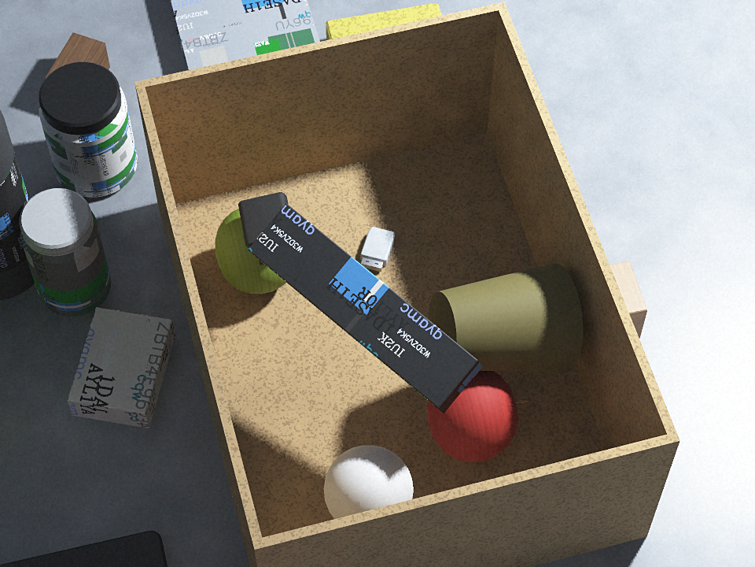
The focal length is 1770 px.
camera depth of the box at pixel (122, 368) (m): 1.40
the plug at pixel (377, 249) z distance from camera (m): 1.47
the jar at pixel (64, 252) to the plug at pixel (377, 249) dist (m): 0.26
